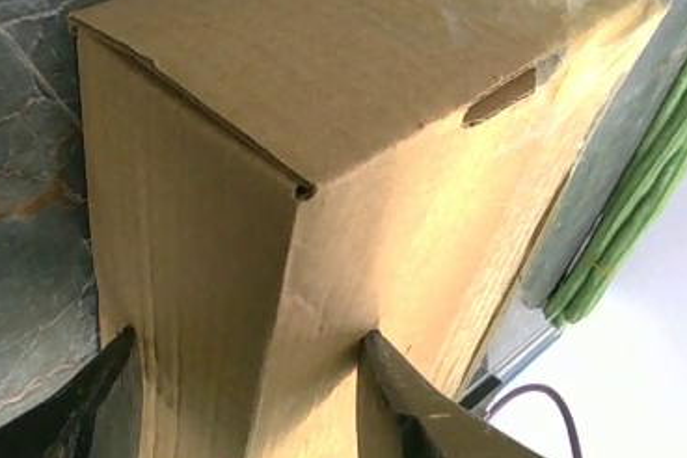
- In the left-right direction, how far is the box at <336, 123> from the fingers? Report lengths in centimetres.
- I'd say 1.2 cm right.
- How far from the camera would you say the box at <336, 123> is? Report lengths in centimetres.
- Maybe 9.1 cm.
